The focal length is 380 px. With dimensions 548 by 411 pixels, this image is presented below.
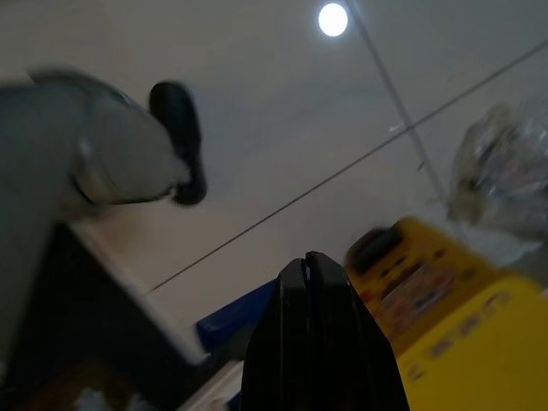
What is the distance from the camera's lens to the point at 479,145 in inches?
24.57

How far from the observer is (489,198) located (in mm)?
598

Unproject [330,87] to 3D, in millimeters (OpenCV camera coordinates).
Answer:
(91, -190, 609)

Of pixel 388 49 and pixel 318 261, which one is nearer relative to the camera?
pixel 318 261

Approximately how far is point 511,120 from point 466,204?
15.3cm

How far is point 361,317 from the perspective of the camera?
0.261 feet

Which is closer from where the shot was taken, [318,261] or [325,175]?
[318,261]

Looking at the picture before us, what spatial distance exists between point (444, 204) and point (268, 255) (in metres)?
0.319

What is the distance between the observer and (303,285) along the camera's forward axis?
0.290 ft

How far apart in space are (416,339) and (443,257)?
0.431 feet

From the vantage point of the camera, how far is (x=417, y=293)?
479 millimetres

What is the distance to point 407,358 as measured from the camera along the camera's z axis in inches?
16.51

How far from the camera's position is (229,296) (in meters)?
0.679

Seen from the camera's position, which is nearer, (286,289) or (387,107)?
(286,289)

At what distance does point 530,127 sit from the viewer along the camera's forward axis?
0.602 meters

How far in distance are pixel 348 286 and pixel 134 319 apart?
2.221 feet

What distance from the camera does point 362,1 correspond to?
0.577 meters

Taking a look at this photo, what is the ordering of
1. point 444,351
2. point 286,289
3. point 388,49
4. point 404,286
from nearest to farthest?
1. point 286,289
2. point 444,351
3. point 404,286
4. point 388,49

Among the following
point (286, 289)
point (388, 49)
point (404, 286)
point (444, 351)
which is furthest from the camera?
point (388, 49)

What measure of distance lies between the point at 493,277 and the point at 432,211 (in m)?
0.257

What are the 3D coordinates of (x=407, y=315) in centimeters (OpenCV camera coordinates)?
(16.2, 13.2, 45.9)

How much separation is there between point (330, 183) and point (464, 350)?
0.322 m

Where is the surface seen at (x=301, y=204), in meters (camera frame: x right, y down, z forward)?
(0.046, -0.002, 0.650)
